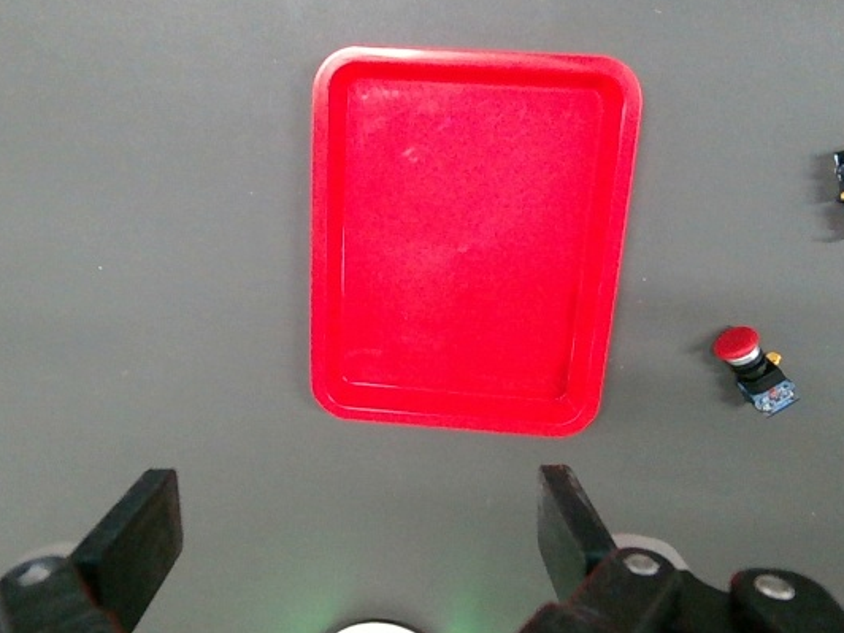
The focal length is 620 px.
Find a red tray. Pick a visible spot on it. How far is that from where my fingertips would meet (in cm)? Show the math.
Where the fingertips would meet: at (361, 507), depth ≈ 16.4 cm
Red tray: at (471, 237), depth ≈ 55.5 cm
Forward = object depth - fingertip depth = 55.5 - 16.4 = 39.1 cm
Right of the fingertips ≈ 7.5 cm
Down from the fingertips ≈ -9.6 cm
Total distance = √(forward² + right² + down²) = √(39.1² + 7.5² + (-9.6)²) = 41.0 cm
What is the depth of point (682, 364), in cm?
57.0
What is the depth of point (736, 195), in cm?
52.6
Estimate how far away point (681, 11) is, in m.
0.49
